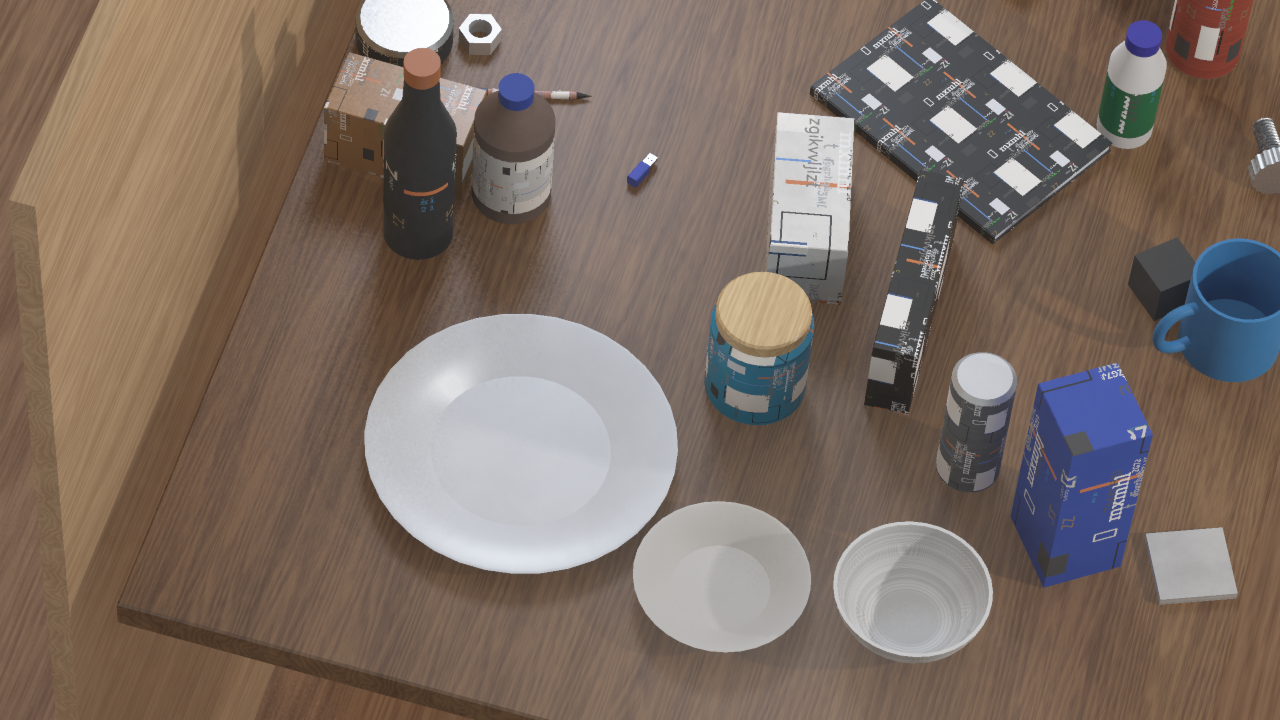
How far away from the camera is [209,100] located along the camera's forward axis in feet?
12.964

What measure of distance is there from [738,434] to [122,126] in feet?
2.105

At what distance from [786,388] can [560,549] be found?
0.233 metres

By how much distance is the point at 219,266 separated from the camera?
13.634 feet

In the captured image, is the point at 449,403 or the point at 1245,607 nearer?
the point at 449,403

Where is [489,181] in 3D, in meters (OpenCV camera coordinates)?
(-0.127, -0.151, 4.118)

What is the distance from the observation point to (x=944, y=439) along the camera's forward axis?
3986mm

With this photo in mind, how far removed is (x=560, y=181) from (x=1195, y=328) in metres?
0.558

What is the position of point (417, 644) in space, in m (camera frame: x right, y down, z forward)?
(-0.178, 0.228, 3.913)

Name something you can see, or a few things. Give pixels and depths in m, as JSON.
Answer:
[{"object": "bottle", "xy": [513, 152], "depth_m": 4.075}, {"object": "jar", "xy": [759, 348], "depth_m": 3.961}]

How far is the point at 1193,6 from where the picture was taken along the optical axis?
4.213 m

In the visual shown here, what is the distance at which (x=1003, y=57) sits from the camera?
4.275 meters

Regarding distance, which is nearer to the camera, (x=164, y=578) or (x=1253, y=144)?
(x=164, y=578)

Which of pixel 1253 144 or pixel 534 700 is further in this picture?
pixel 1253 144

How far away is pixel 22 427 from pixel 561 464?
1199mm

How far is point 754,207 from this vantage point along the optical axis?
4181mm

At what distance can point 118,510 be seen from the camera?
4013 mm

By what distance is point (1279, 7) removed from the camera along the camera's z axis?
433.8 centimetres
